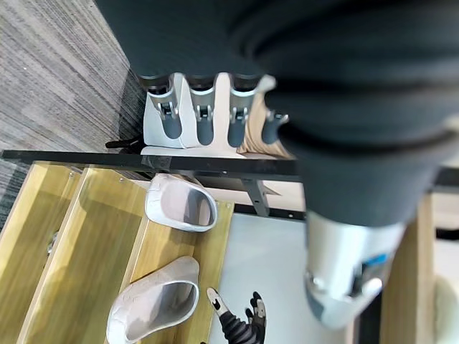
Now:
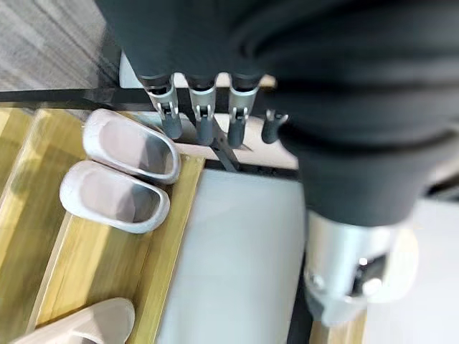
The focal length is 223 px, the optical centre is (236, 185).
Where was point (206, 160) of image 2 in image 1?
[236, 204]
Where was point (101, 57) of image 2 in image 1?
[122, 107]
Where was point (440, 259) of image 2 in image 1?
out of view
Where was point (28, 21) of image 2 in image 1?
[60, 80]
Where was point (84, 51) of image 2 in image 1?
[108, 102]
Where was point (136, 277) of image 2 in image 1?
[175, 327]
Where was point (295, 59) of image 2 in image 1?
on the gripper
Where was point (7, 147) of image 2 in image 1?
[44, 202]
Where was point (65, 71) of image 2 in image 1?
[92, 122]
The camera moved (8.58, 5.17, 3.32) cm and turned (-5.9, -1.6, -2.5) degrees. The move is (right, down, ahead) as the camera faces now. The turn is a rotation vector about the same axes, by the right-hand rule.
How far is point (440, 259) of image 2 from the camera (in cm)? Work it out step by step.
Match in image 1: out of view, so can't triangulate
Depth by eye ≈ 40.8 cm
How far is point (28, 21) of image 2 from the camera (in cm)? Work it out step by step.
Match in image 1: (60, 80)
Lens distortion: too large to triangulate
Depth by eye ≈ 57.0 cm
